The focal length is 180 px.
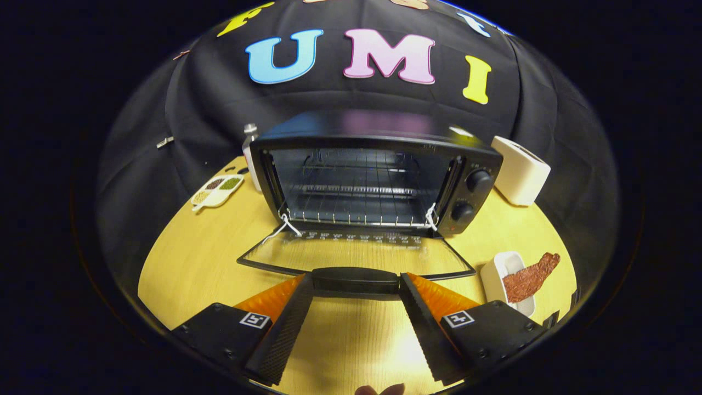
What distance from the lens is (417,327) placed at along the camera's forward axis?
0.08 metres

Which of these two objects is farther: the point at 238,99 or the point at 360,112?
the point at 238,99

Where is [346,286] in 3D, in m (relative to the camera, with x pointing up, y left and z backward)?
(-0.077, 0.008, -0.135)

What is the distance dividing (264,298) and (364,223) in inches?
8.52

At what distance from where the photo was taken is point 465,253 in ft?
0.88

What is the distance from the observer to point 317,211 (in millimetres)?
312

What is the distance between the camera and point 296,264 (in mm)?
260

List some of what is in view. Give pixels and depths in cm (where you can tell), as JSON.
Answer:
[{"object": "black toaster oven", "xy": [379, 176]}, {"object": "bench", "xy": [351, 340]}, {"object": "small white divided dish", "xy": [218, 190], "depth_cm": 39.4}, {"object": "white tray", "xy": [504, 270]}, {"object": "white toaster", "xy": [520, 170]}]

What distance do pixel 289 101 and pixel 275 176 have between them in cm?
55.7

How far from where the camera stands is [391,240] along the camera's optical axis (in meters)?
0.29

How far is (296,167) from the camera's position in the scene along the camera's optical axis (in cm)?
31.2

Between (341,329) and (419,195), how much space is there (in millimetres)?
288

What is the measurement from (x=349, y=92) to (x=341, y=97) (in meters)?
0.04

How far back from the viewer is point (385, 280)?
13.6cm

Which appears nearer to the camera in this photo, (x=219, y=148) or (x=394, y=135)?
(x=394, y=135)

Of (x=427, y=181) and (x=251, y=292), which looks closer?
(x=251, y=292)

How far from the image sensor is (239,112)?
1.789 feet

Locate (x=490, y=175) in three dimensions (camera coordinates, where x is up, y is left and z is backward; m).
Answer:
(0.047, -0.183, -0.194)
